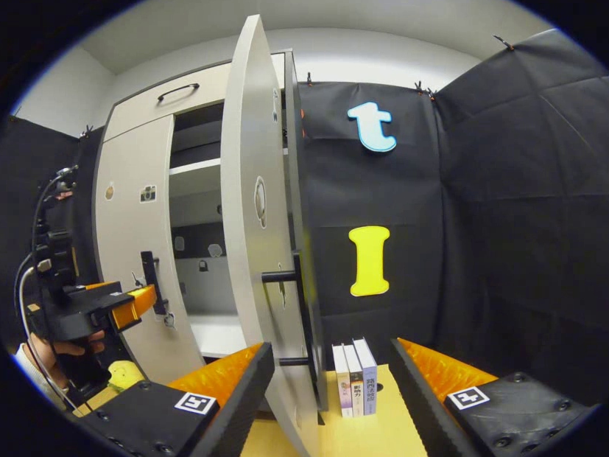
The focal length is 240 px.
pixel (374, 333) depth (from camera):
841 mm
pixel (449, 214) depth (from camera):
824 mm
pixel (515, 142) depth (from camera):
450 mm
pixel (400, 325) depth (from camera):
841 mm
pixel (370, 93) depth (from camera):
878 mm
